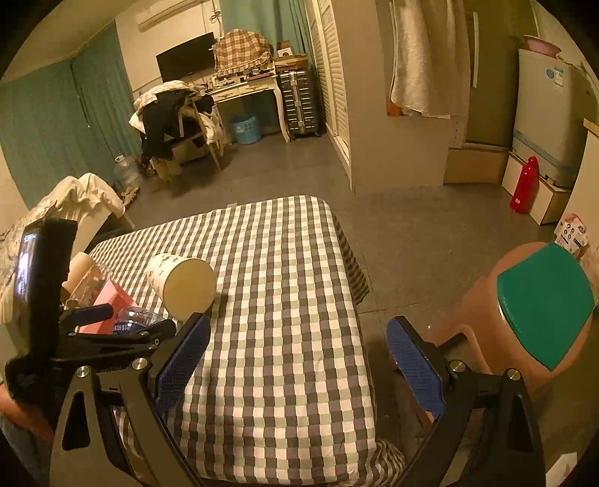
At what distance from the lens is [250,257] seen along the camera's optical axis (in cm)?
29.2

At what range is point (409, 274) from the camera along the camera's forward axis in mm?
829

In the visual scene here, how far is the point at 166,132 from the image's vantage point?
121.0 centimetres

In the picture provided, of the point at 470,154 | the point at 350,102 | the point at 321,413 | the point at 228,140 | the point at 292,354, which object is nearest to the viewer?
the point at 321,413

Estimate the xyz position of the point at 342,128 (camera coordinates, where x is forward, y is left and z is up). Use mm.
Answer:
(1434, -301, 862)

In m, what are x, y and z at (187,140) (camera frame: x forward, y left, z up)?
(1.490, 0.871, 0.863)

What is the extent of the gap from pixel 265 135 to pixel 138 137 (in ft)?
5.900

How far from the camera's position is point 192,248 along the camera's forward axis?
326 mm

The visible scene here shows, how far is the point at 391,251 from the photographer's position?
36.40 inches

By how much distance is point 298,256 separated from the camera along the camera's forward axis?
0.919ft

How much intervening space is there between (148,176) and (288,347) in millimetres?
2888

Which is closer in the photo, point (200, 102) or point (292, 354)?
point (292, 354)

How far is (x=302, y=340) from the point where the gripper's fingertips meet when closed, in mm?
87

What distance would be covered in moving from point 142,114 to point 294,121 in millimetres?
1341

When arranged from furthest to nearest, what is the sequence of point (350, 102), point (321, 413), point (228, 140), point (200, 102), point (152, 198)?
point (228, 140) → point (152, 198) → point (200, 102) → point (350, 102) → point (321, 413)

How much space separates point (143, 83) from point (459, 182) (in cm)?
336.5

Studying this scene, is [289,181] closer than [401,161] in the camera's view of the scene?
No

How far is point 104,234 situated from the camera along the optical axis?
1.355m

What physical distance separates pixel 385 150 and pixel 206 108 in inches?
55.51

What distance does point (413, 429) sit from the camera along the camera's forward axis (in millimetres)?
459

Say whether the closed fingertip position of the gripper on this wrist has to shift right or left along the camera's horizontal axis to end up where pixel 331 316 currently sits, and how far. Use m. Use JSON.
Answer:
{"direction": "right", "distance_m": 0.030}

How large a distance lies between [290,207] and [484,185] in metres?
1.537

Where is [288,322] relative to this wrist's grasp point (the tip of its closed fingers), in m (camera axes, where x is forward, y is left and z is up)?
(0.090, 0.012, -0.033)

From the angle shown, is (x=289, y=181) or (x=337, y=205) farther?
(x=289, y=181)

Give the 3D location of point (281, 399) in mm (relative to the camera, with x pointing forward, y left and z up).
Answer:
(166, 15, -124)

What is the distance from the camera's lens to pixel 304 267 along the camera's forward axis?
26.6 centimetres

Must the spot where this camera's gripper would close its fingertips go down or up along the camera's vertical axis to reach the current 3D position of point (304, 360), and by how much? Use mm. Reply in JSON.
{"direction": "down", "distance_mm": 60}
